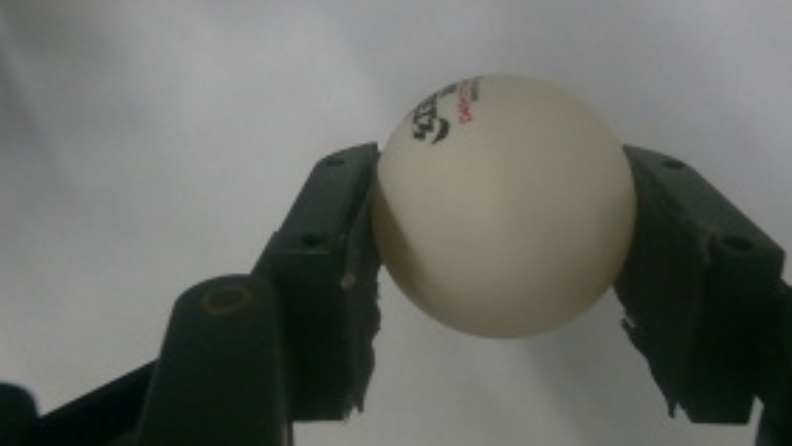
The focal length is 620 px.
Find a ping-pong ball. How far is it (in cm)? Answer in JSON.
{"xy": [505, 187], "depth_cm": 6.9}
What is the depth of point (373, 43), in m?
0.20
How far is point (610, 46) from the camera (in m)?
0.20
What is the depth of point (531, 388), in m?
0.19
